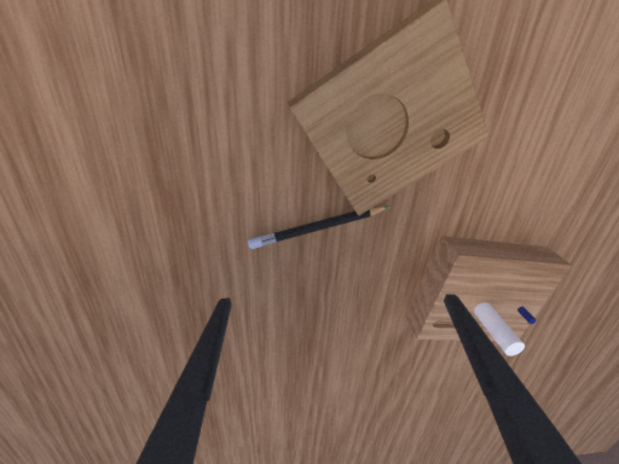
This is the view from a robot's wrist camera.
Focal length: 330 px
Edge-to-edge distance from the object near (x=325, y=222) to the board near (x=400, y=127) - 0.4 cm
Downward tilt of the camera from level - 58 deg
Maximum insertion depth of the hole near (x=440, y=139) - 0.6 cm
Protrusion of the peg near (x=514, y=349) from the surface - 4.2 cm
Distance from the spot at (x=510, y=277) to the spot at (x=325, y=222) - 15.7 cm
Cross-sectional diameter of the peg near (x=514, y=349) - 1.5 cm
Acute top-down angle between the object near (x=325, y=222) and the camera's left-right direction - 13 deg
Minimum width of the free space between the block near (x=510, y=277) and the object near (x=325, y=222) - 5.8 cm
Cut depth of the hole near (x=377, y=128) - 0.5 cm
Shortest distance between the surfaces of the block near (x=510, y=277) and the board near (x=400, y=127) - 6.9 cm
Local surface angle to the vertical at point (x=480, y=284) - 90 deg
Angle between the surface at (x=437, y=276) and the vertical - 0 deg
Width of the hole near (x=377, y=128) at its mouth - 3.8 cm
